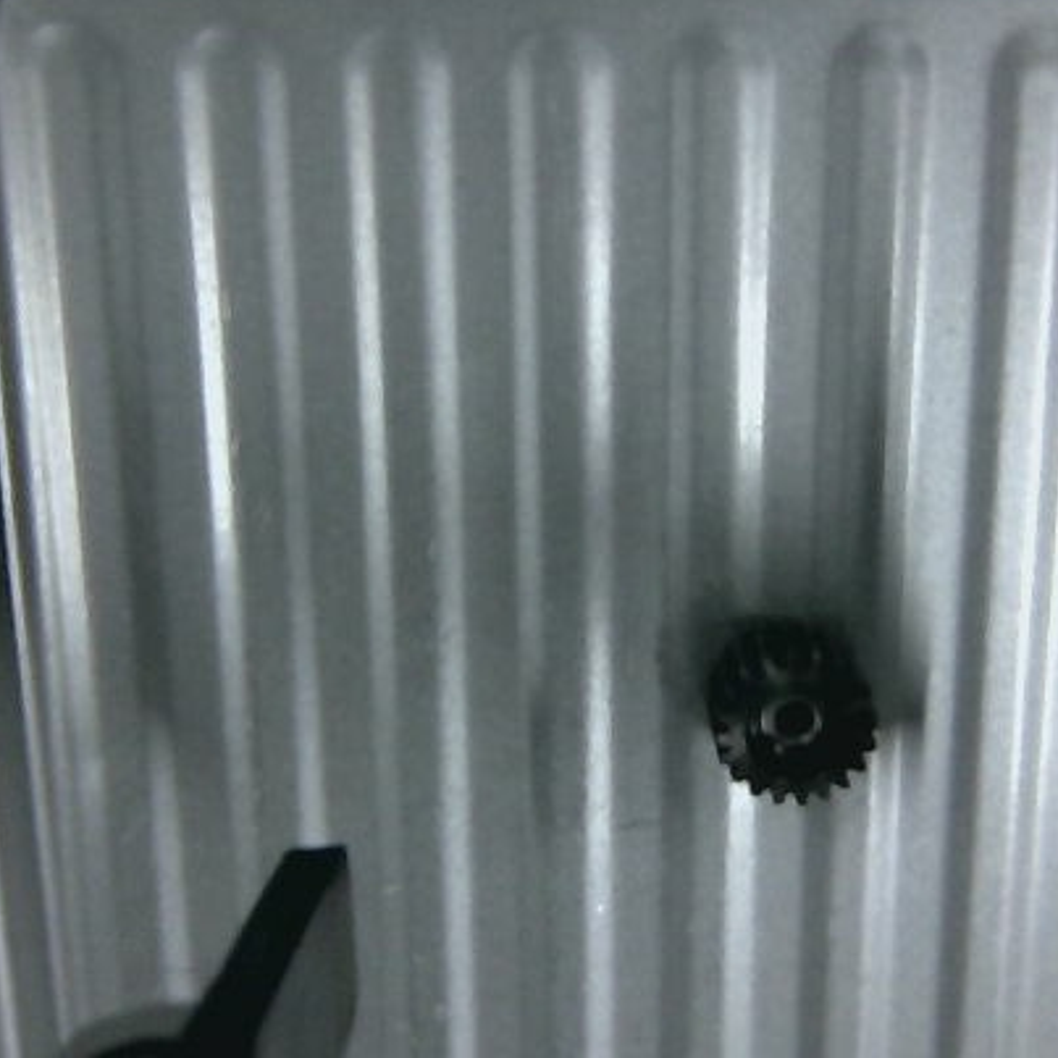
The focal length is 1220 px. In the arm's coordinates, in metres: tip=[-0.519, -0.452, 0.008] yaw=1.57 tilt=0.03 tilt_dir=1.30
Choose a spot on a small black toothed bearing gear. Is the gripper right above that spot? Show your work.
Small black toothed bearing gear: at (791, 715)
Spot straight below the gripper: (707, 832)
Offset right in the picture ≈ 0.010 m
Offset up in the picture ≈ 0.021 m
Picture right, in the arm's axes = (cos(yaw), sin(yaw)) = (cos(1.57), sin(1.57)) = (0.001, 1.000)
Picture up, in the arm's axes = (-sin(yaw), cos(yaw)) = (-1.000, 0.001)
Move = offset right × picture right + offset up × picture up = 0.010 × (0.001, 1.000) + 0.021 × (-1.000, 0.001) = (-0.021, 0.010) m
Goal = tip + move = (-0.519, -0.452) + (-0.021, 0.010) = (-0.540, -0.442) m
Length of the move = √((-0.021)² + 0.010²) = 0.023 m
Lined up (within 0.02 m)? 0.023 ≥ 0.02, so no
